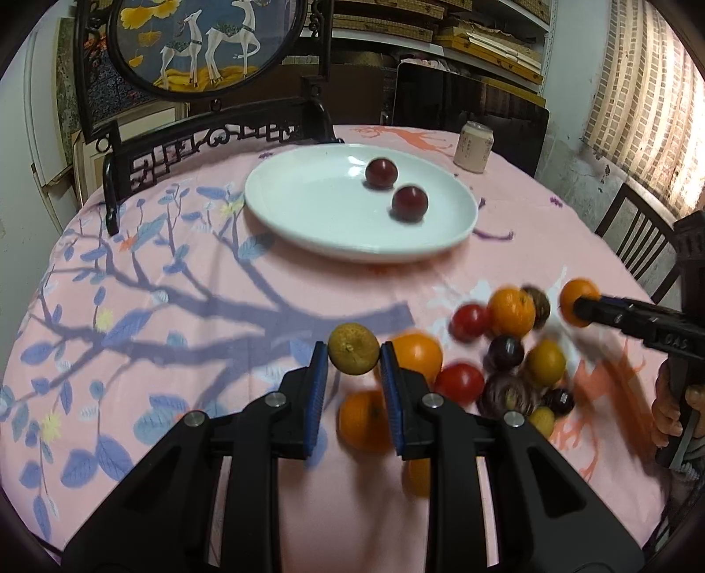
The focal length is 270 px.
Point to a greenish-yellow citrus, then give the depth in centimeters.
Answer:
(354,348), 11.5 centimeters

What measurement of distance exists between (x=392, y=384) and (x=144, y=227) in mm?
323

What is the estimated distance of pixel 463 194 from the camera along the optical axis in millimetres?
297

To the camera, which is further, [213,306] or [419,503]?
[213,306]

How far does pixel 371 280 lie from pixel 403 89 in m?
1.062

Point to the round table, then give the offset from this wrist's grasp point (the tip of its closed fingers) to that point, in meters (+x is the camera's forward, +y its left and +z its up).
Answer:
(176, 309), offset (0.051, 0.139, 0.011)

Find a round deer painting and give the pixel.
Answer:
(203, 44)

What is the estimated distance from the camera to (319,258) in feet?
0.771

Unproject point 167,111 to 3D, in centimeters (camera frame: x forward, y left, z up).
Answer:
(73.2, 73.9, 66.9)

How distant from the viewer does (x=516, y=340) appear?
16.5 centimetres

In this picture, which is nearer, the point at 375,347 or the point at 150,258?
the point at 375,347

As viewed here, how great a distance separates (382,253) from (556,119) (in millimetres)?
1732

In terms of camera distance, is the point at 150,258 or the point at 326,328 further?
the point at 150,258

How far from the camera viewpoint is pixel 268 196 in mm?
274

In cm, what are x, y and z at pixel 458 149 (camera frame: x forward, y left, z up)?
(44.5, -20.0, 24.7)

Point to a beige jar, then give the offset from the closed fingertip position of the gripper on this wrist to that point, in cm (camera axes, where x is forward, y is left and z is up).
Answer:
(473, 146), offset (28.3, -21.8, 27.5)

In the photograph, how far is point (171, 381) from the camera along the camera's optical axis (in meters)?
0.142

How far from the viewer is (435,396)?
0.077m

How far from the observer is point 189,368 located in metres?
0.151

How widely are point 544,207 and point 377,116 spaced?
3.007ft

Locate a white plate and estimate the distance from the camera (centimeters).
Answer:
[309,207], 28.5 centimeters

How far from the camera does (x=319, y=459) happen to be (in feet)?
0.412
